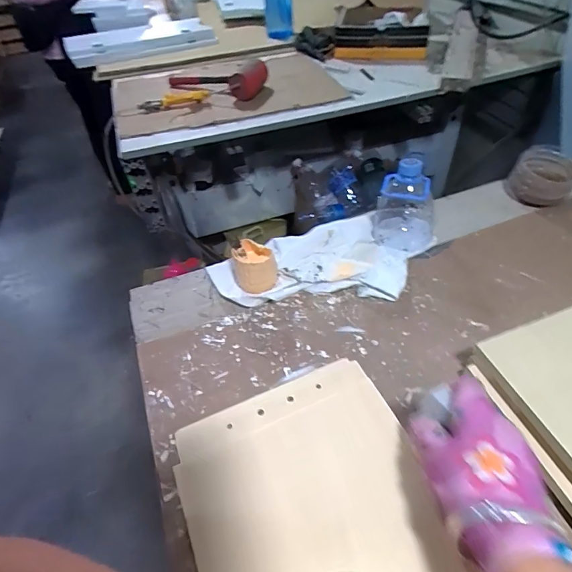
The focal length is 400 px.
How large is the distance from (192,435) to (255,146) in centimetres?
120.9

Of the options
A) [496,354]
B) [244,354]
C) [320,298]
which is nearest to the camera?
[496,354]

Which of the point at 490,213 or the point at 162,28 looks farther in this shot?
the point at 162,28

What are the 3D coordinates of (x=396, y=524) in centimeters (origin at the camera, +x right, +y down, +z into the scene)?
(8.5, 18.3, 30.2)

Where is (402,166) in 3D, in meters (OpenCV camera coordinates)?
(0.172, -0.177, 0.578)

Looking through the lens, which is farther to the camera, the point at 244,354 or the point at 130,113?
the point at 130,113

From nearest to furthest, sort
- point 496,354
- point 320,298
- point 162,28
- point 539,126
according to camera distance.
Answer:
point 496,354, point 320,298, point 539,126, point 162,28

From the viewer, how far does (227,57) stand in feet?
4.816

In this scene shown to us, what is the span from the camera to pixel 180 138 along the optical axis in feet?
3.325

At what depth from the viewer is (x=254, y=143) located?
1368 millimetres

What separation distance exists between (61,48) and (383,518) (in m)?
2.221

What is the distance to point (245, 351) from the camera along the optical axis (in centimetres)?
51.9

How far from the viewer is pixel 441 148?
1.693m

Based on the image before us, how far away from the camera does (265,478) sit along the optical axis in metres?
0.330

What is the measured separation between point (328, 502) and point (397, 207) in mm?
430

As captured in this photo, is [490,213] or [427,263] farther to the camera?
[490,213]

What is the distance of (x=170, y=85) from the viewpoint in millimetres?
1256

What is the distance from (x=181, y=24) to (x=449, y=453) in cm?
186.6

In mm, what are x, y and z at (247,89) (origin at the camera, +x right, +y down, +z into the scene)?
(-108, -557, 1120)

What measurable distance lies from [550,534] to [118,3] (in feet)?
7.303

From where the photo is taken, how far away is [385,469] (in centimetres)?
32.5

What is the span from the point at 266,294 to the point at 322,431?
24.8 cm

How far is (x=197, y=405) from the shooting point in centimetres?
47.2
